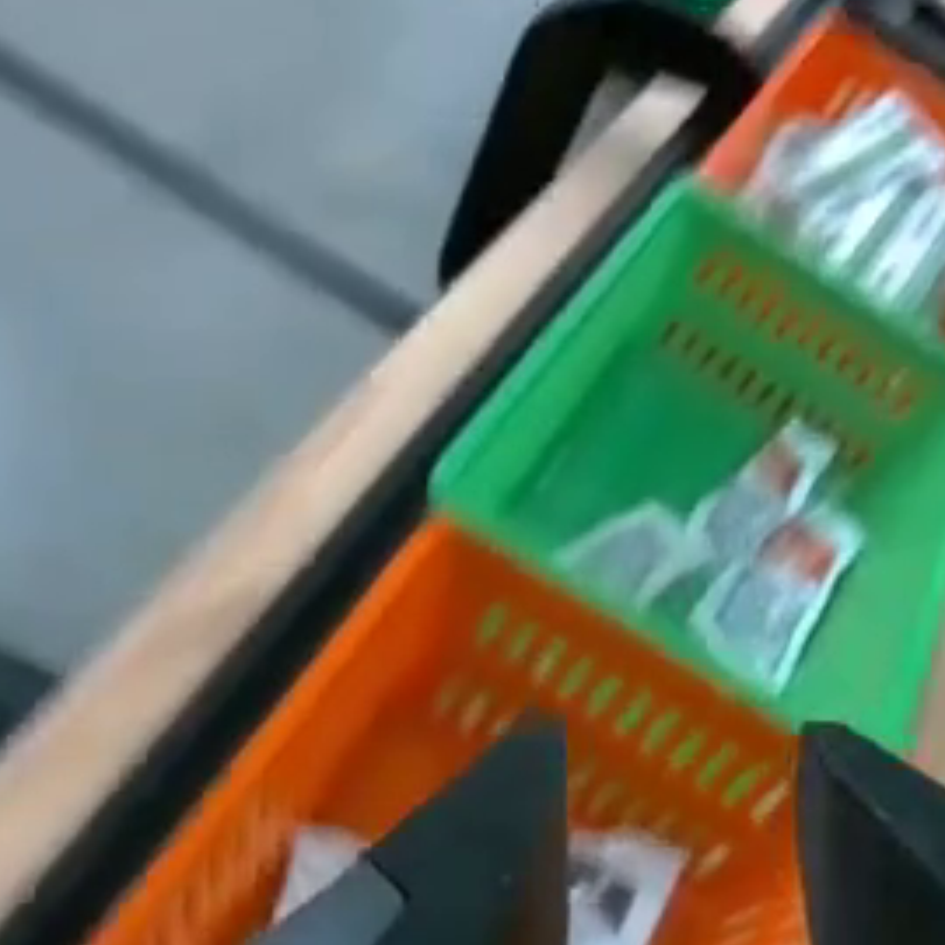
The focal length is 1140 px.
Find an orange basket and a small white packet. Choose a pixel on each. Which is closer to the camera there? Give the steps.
Orange basket: at (467, 645), depth: about 24.3 cm
Small white packet: at (754, 617), depth: about 30.5 cm
Depths: 24.3 < 30.5
Closer to the camera: orange basket
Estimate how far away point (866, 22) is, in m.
0.524
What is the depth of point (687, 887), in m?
0.251
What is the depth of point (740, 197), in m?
0.371
